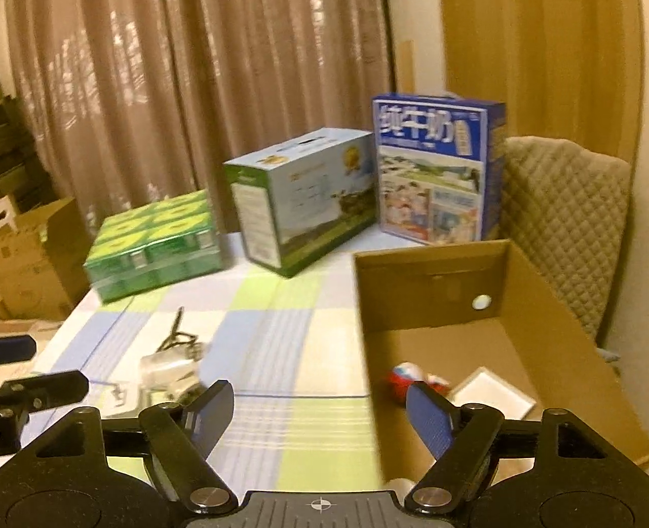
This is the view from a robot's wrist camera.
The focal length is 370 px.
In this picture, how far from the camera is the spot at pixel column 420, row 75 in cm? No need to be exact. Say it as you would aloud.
Eighty-seven centimetres
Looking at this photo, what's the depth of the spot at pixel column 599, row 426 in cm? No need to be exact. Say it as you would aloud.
Twenty-five centimetres
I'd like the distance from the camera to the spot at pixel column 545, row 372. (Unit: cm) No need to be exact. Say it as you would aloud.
Thirty-seven centimetres
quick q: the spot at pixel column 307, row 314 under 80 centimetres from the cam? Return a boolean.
True
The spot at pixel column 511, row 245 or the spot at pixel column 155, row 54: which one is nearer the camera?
The spot at pixel column 511, row 245
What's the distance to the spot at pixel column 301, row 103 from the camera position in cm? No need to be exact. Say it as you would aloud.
One hundred forty-six centimetres
